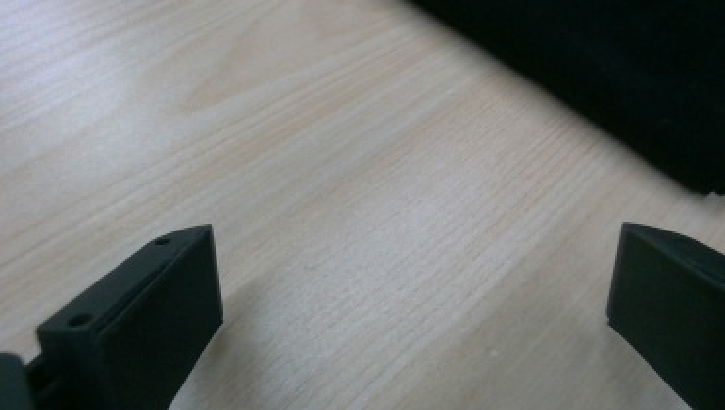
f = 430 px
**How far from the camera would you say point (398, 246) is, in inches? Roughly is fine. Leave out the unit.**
5

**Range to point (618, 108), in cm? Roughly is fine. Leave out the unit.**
14

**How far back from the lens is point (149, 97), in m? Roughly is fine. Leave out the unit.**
0.15

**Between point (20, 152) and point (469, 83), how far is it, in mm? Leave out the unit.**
148

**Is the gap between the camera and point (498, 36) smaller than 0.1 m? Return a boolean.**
False

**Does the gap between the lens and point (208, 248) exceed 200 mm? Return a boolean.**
False

